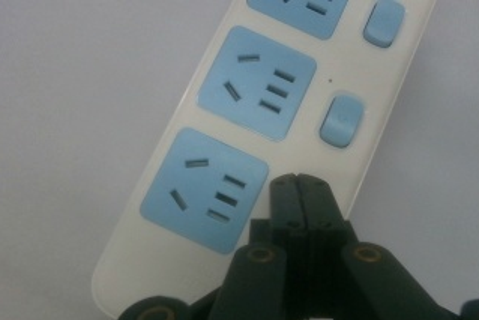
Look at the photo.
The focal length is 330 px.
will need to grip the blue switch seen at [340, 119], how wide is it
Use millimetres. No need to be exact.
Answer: 10 millimetres
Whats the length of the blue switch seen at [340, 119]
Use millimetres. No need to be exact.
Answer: 17 millimetres
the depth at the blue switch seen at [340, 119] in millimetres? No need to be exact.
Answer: 109 millimetres
